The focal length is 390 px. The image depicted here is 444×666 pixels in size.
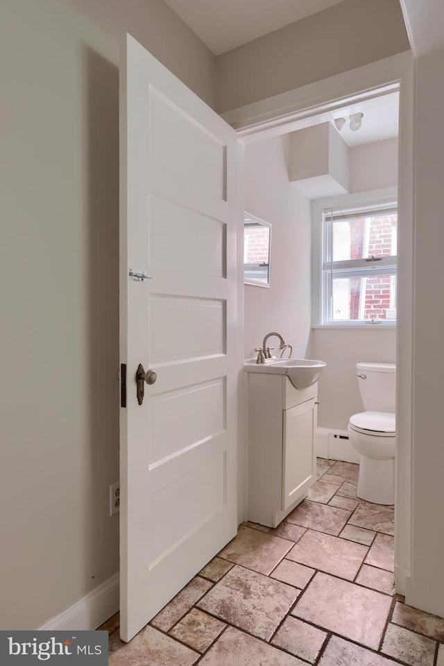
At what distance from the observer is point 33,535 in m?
1.22

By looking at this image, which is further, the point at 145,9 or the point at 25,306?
the point at 145,9

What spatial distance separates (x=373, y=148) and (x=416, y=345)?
2.31m

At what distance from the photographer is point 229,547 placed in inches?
77.1

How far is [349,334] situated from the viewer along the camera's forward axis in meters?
3.30

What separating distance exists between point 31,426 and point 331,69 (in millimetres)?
1937

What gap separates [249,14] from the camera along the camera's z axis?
6.05 ft

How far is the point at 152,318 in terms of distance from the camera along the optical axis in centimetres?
146

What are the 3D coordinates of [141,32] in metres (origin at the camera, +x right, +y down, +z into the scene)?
(-0.34, -1.26, 1.64)

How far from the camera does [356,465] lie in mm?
3100

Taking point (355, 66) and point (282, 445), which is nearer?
point (355, 66)

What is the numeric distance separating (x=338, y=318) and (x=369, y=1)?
222 centimetres

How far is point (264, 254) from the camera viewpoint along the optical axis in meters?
2.69

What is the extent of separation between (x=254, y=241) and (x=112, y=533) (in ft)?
6.05

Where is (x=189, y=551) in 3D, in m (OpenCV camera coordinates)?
(-0.14, 0.93, 1.67)

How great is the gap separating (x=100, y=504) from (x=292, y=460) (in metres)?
1.12

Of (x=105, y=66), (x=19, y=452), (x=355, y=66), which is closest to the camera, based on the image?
(x=19, y=452)

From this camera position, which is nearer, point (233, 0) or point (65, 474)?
point (65, 474)

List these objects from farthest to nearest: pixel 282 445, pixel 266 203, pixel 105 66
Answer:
pixel 266 203 → pixel 282 445 → pixel 105 66

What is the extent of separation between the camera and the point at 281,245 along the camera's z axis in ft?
9.65

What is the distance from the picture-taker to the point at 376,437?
2371mm

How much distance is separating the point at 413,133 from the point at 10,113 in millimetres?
1450

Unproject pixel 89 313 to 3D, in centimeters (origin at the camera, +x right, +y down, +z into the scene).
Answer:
(-48, -7, 141)
